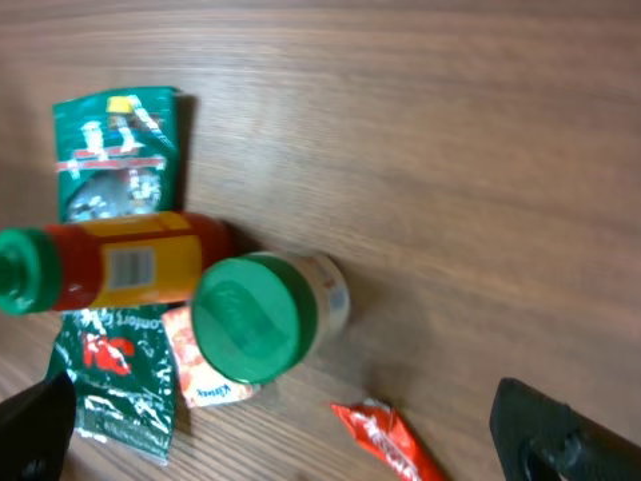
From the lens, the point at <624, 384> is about 23 cm away.
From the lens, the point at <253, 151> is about 31 cm away.
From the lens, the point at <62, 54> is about 38 cm away.
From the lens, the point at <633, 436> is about 23 cm away.
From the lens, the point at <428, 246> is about 27 cm away.
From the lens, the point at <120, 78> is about 35 cm away.
